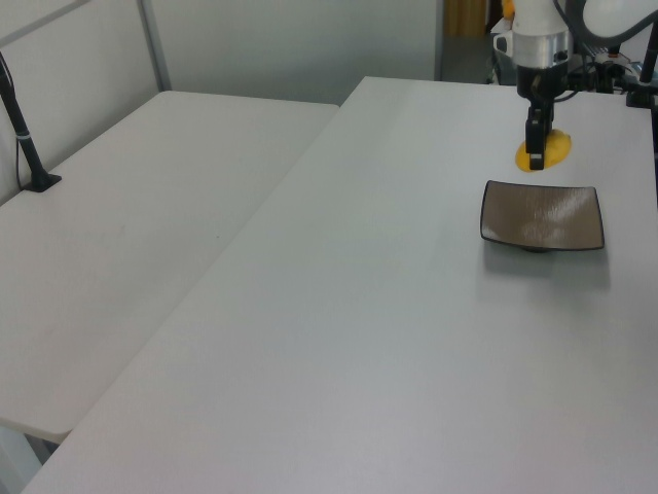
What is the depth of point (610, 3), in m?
0.775
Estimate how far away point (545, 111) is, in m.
0.983
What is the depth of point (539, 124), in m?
0.965
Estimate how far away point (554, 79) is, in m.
0.951
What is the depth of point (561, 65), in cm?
95.8
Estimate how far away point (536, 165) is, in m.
1.036
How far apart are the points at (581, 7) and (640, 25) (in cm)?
7.6
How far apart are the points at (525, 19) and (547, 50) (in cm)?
5.6
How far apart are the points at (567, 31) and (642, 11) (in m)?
0.140
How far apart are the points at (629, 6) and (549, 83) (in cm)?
19.0
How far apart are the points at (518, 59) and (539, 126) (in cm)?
10.6
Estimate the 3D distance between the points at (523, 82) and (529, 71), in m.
0.019
